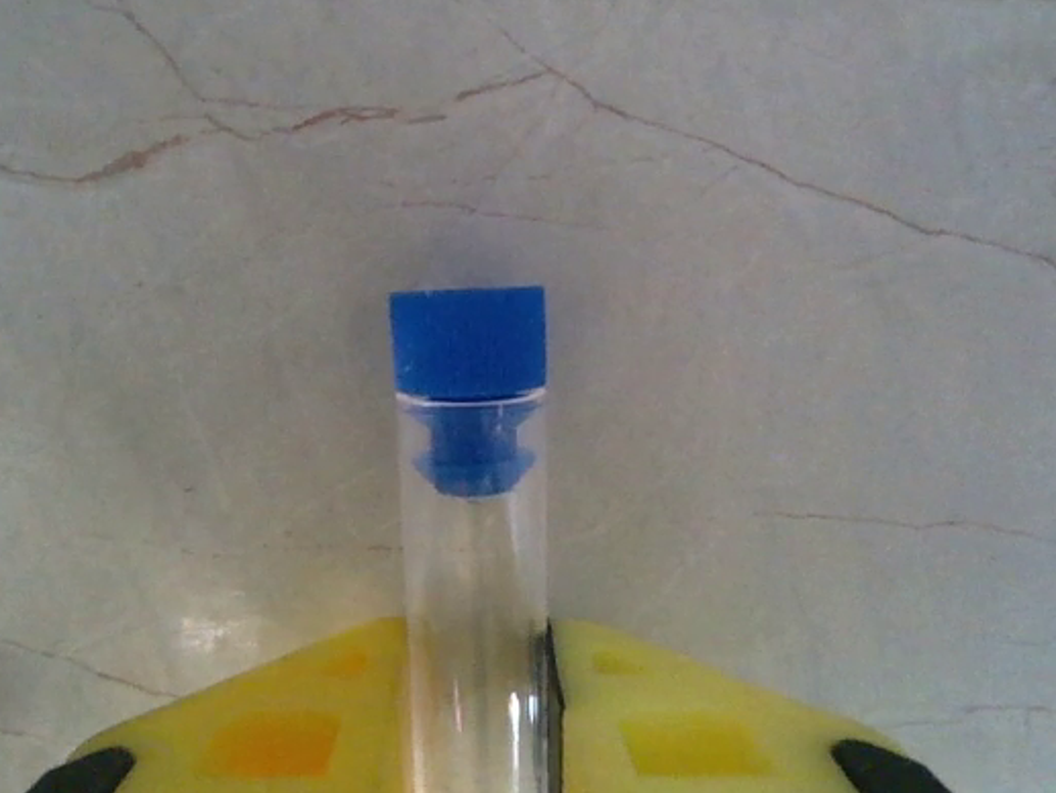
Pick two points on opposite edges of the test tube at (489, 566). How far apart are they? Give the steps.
True span ≈ 1.6 cm
Edge pixels: (405, 568), (546, 566)
Span in the image = √((546 - 405)² + (568 - 566)²) = 141 px
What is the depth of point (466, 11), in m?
0.083
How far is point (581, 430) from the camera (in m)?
0.090
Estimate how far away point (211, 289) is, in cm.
8.8
